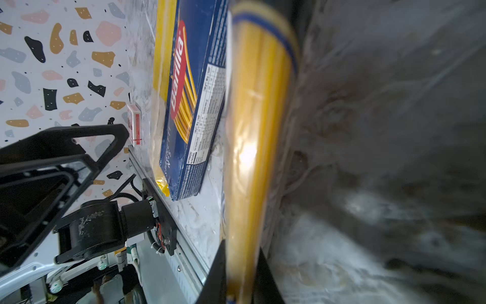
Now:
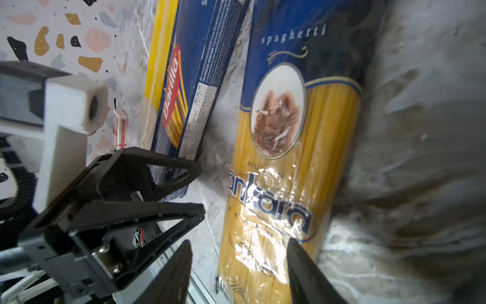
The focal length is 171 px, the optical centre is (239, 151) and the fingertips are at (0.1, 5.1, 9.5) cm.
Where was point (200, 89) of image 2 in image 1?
[210, 72]
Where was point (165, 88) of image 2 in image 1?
[171, 76]
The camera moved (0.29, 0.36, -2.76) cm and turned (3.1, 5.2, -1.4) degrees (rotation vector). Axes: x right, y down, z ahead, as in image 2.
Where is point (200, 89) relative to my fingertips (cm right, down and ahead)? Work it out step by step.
Match in image 1: (210, 72)
Lens distortion: small
With the camera's turn undone = (210, 72) rotated by (-3.1, -5.2, 1.4) degrees = (196, 81)
Shift in y = 81 − 89 = -8 px, too small to triangulate
Depth ≈ 16.8 cm
Right of the camera ≈ -3.8 cm
Down from the camera ≈ -5.7 cm
Offset = (right, down, depth) − fingertips = (-3.8, -5.7, 16.8) − (0.1, 5.1, 9.5) = (-3.9, -10.8, 7.3) cm
If I closed now, would that point be between the fingertips? no
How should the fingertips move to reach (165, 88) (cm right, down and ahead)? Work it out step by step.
Match in image 1: (171, 76)
Lens distortion: small
With the camera's turn undone = (171, 76) rotated by (-3.1, -5.2, 1.4) degrees = (156, 82)
Shift in x = 156 − 165 = -9 px, too small to triangulate
Depth ≈ 20.5 cm
Right of the camera ≈ -8.9 cm
Down from the camera ≈ -7.0 cm
Offset = (right, down, depth) − fingertips = (-8.9, -7.0, 20.5) − (0.1, 5.1, 9.5) = (-9.0, -12.1, 11.0) cm
If I closed now, would that point be between the fingertips? no
